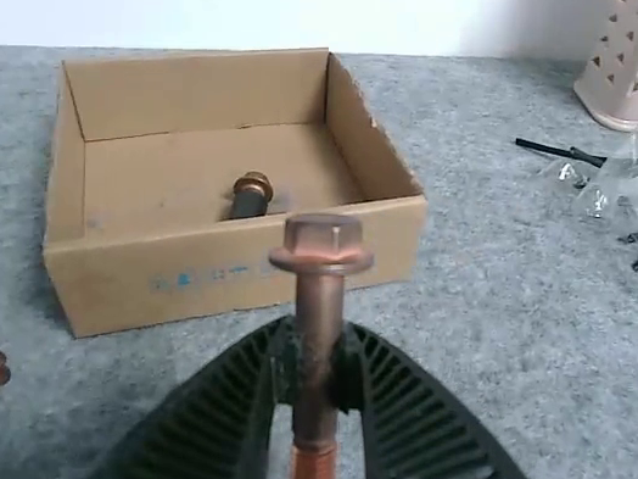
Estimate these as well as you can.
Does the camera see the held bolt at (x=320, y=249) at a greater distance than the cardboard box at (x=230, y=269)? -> no
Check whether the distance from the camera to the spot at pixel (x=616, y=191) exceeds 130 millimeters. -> yes
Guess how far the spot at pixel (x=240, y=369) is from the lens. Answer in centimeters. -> The spot at pixel (x=240, y=369) sits about 10.8 centimeters away.
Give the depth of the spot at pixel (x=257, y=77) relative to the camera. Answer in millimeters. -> The spot at pixel (x=257, y=77) sits about 331 millimeters away.
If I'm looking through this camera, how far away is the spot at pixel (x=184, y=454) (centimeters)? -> It's 8.6 centimeters away.
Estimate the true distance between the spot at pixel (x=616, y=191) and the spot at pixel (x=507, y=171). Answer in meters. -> roughly 0.064 meters
